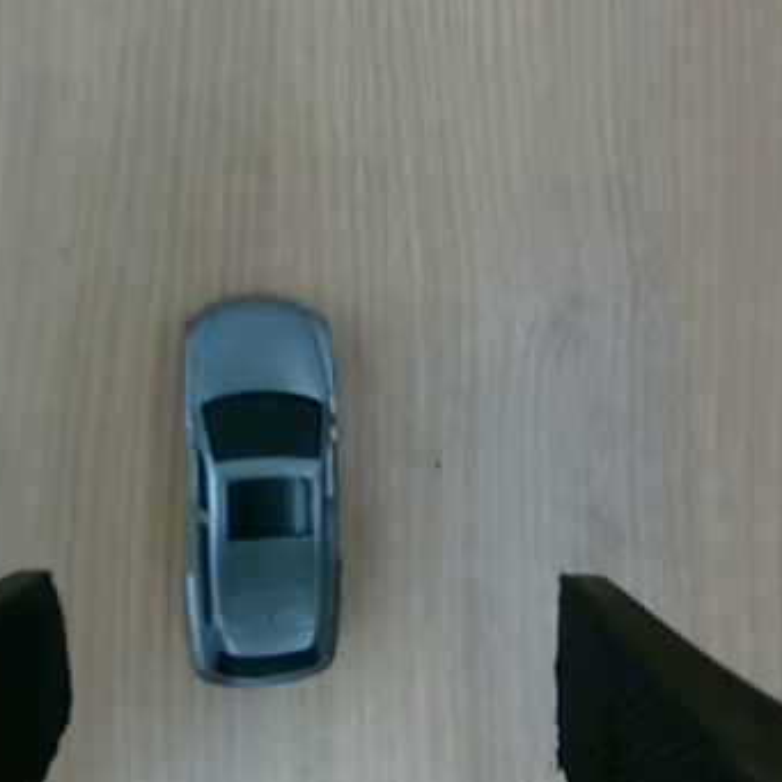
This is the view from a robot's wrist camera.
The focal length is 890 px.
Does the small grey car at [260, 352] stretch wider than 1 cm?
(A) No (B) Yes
(B)

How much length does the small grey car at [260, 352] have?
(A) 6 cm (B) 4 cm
(A)

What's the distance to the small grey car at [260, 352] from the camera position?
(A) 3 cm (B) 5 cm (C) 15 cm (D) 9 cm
(C)

